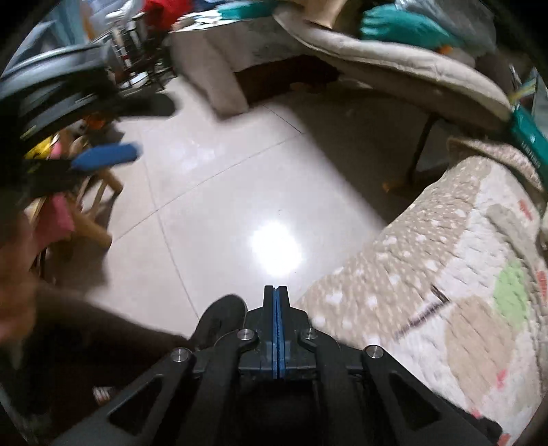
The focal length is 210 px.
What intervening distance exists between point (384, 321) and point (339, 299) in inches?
2.01

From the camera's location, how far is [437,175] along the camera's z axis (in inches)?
23.13

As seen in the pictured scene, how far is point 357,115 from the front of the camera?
0.783 meters

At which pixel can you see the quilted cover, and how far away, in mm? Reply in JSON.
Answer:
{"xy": [427, 274], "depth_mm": 159}

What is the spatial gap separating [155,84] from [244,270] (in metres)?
1.770

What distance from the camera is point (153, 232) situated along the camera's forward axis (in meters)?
0.623

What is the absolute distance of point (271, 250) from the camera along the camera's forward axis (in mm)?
565

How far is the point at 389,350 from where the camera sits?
13.5 centimetres

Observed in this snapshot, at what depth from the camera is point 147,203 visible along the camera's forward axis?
0.680 m

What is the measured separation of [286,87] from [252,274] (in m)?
0.897

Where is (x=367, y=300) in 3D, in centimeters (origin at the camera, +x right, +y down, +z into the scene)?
(8.9, 6.1, 17.3)

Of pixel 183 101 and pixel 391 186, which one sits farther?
pixel 183 101

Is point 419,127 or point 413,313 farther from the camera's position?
point 419,127

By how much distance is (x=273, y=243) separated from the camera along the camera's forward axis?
1.882 ft

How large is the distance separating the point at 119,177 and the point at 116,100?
3.137 feet

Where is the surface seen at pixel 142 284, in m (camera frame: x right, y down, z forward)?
(-0.403, 0.155, 0.553)

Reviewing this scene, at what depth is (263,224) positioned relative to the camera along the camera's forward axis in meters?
0.601

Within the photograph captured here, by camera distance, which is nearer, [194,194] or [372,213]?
[372,213]
